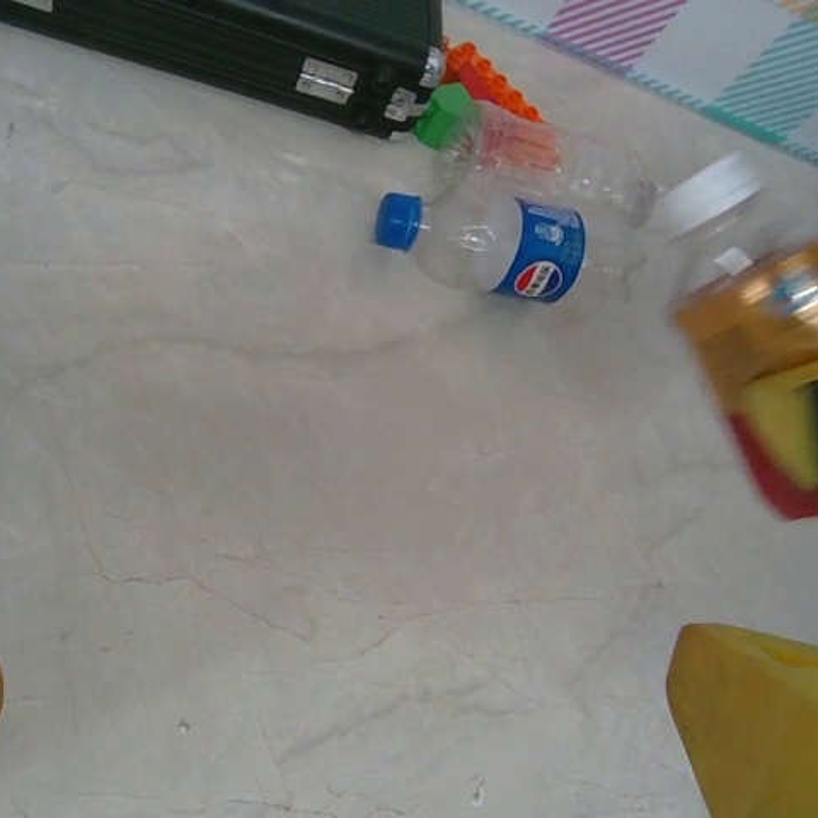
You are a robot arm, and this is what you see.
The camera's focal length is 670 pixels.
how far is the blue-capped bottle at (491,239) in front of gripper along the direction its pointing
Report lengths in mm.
About 300 millimetres.
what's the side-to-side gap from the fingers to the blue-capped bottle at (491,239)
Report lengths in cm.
8.9 centimetres to the right, approximately.
